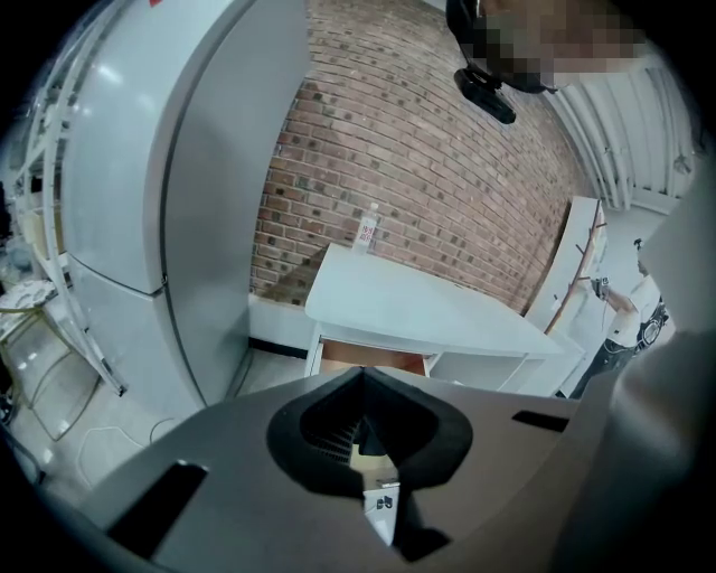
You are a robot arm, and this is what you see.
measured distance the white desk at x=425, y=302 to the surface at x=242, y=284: 28.6 inches
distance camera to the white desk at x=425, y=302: 17.9 inches
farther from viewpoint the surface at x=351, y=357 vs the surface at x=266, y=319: the surface at x=266, y=319
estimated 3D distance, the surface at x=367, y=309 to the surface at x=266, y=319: 30.8 inches
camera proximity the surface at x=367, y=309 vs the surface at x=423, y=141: the surface at x=367, y=309
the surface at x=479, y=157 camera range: 26.2 inches
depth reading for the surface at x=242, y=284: 25.7 inches
